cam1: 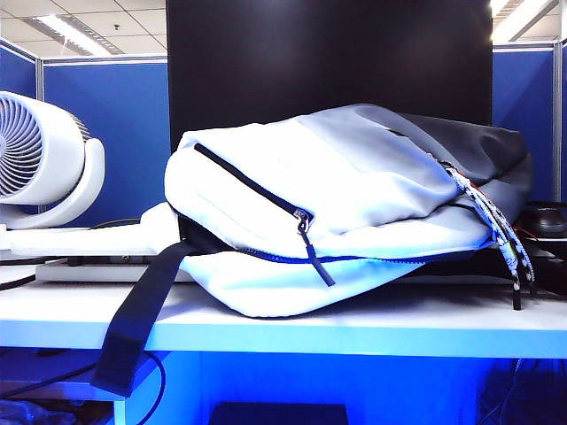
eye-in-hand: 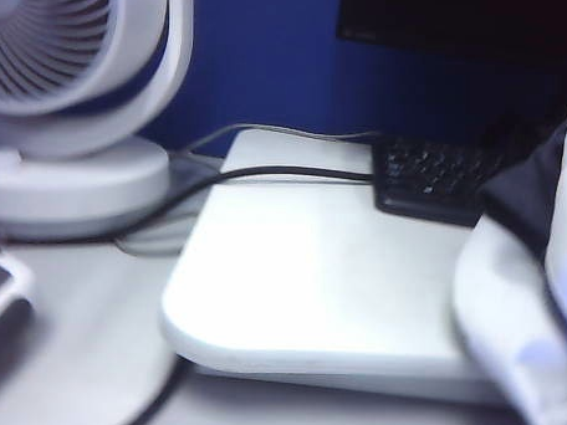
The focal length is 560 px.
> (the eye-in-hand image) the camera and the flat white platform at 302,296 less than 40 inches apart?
yes
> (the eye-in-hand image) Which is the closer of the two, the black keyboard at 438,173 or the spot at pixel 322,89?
I'd say the black keyboard at 438,173.
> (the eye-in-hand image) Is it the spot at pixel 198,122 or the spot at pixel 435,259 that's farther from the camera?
Looks like the spot at pixel 198,122.
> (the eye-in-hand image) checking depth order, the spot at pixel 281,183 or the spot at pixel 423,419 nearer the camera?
It's the spot at pixel 423,419.
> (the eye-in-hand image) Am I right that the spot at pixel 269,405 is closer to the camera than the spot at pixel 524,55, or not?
yes
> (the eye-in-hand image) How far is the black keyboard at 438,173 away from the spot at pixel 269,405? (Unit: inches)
They're about 12.7 inches apart.
